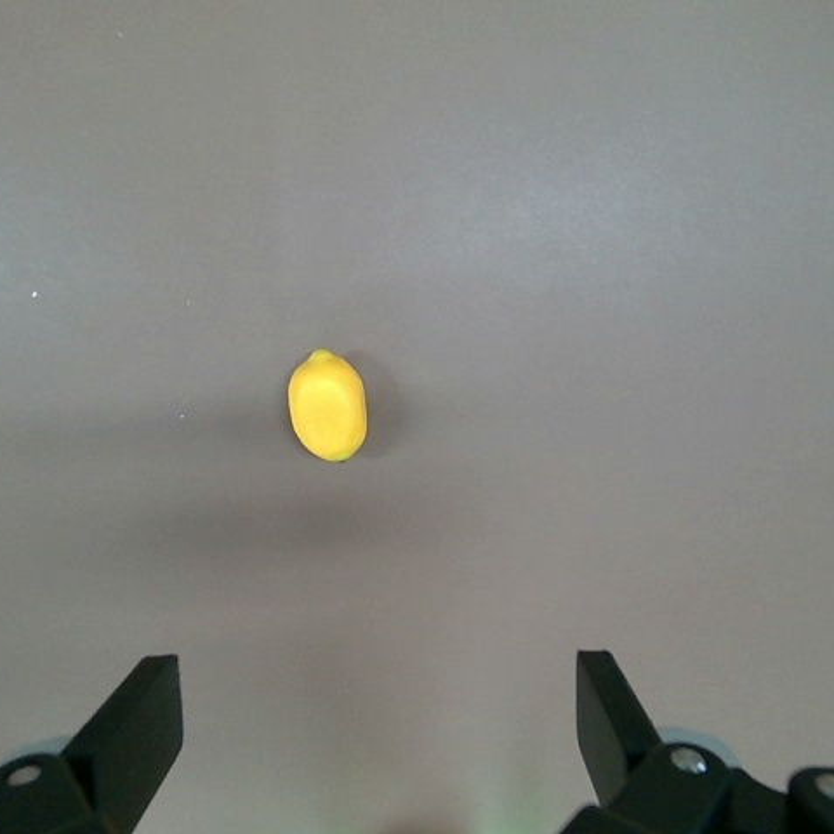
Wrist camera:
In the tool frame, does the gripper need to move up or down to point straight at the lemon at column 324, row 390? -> up
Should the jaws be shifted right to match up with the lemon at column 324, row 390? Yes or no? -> no
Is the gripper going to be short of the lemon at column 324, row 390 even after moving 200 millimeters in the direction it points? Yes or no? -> yes
